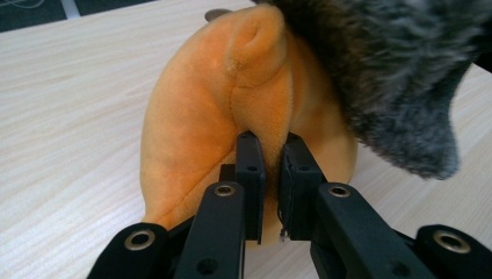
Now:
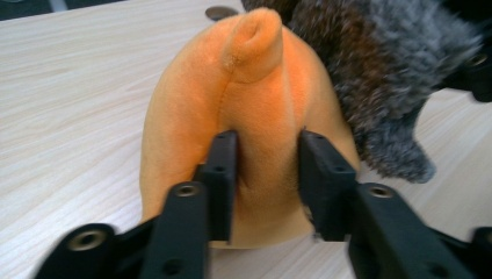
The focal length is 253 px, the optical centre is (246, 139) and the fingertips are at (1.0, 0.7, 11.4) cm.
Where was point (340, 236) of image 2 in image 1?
[307, 235]
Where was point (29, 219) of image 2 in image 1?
[34, 217]
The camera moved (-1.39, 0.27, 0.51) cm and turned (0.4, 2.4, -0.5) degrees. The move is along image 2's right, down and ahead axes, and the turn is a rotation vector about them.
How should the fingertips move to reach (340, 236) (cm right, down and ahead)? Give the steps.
Match in image 1: (307, 235)
Lens distortion: small
With the camera's turn undone = (307, 235) rotated by (-0.4, -2.4, 0.5) degrees = (295, 237)
Parallax in x = 295 - 340 = -45 px
Pixels from centre = 295 - 246 = 49 px
Depth = (focal length * move right - pixels from centre * move ahead) / parallax = (253 * (-1.39) - 49 * 0.51) / (-45) = (-351.67 - 24.99) / (-45) = -376.66 / (-45) = 8.4 cm
Right of the camera = (x - centre x) * depth / focal length = (340 - 246) * 8.4 / 253 = 3.1 cm
Down from the camera = (y - centre y) * depth / focal length = (236 - 139) * 8.4 / 253 = 3.2 cm
Offset = (right, down, depth) - fingertips = (3.1, 3.2, 8.4) - (1.0, 0.7, 11.4) = (2.1, 2.5, -3.0) cm
Between the fingers? maybe
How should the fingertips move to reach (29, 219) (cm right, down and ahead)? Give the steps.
Match in image 1: (34, 217)
Lens distortion: small
With the camera's turn undone = (34, 217) rotated by (-0.4, -2.4, 0.5) degrees = (14, 220)
Parallax in x = 14 - 29 = -15 px
Pixels from centre = 14 - 246 = -232 px
Depth = (focal length * move right - pixels from centre * move ahead) / parallax = (253 * (-1.39) - (-232) * 0.51) / (-15) = (-351.67 - (-118.32)) / (-15) = -233.35 / (-15) = 15.6 cm
Right of the camera = (x - centre x) * depth / focal length = (29 - 246) * 15.6 / 253 = -13.4 cm
Down from the camera = (y - centre y) * depth / focal length = (219 - 139) * 15.6 / 253 = 4.9 cm
Offset = (right, down, depth) - fingertips = (-13.4, 4.9, 15.6) - (1.0, 0.7, 11.4) = (-14.4, 4.2, 4.2) cm
Between the fingers? no
